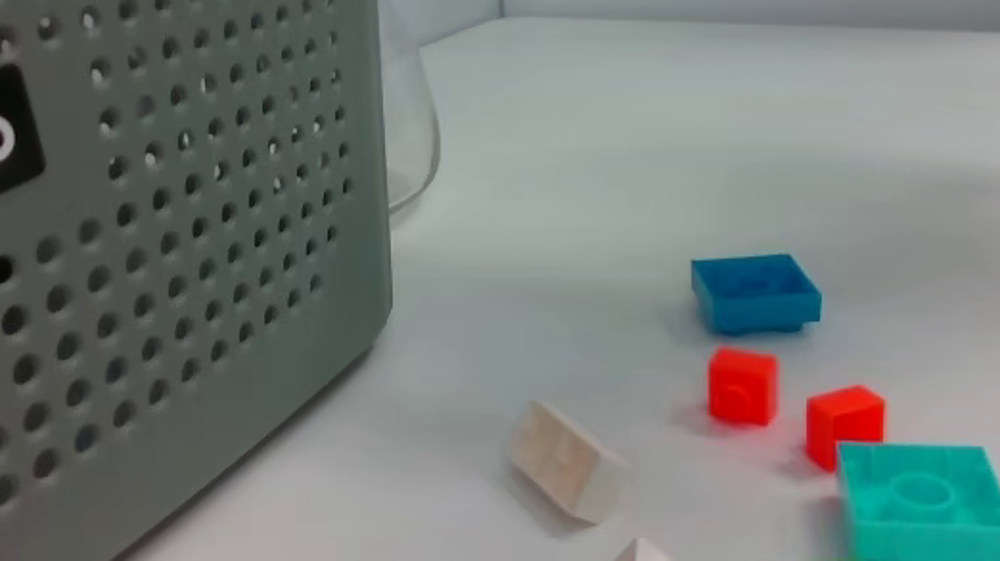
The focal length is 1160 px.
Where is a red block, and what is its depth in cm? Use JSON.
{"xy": [849, 414], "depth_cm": 27.6}
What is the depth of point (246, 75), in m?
0.27
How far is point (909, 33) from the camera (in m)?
0.73
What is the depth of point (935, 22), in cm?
75.4
